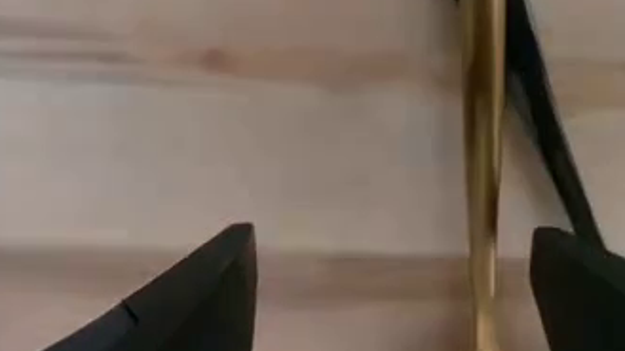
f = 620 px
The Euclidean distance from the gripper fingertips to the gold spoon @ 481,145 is 0.024 m.
